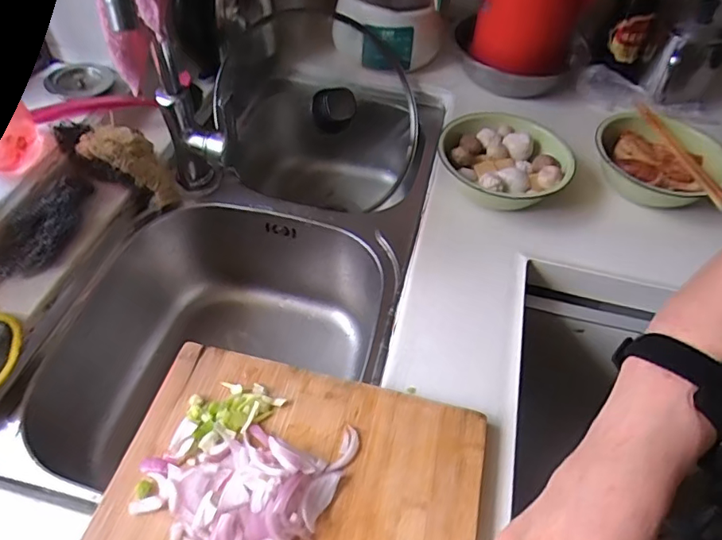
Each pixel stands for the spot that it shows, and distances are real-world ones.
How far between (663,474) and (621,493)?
25mm

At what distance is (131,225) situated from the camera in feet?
2.209

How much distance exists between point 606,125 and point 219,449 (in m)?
0.646

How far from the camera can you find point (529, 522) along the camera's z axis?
299 mm

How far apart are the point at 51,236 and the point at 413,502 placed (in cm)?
48.9

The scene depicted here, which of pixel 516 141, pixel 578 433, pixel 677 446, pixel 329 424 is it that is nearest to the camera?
pixel 677 446

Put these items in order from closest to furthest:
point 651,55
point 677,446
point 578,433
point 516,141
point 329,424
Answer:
1. point 677,446
2. point 329,424
3. point 578,433
4. point 516,141
5. point 651,55

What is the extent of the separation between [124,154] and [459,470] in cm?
53.6

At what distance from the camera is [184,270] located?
2.453 feet

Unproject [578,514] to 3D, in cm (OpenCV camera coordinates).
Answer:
(11.5, 12.9, 27.7)

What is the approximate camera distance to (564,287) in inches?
26.00

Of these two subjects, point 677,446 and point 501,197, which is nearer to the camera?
point 677,446

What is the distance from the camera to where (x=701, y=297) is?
0.319 metres

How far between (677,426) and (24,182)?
698mm

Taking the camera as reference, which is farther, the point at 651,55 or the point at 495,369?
the point at 651,55

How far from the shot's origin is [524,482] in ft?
2.031

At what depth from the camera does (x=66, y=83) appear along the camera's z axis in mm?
743

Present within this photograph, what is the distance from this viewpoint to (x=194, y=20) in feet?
2.601

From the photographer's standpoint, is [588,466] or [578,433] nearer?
[588,466]

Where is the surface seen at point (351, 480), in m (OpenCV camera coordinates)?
(-0.008, 0.176, 0.438)

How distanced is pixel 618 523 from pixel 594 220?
1.610 ft

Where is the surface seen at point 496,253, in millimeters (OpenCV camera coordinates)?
(166, -20, 641)

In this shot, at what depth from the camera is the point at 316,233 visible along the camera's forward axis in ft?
2.383
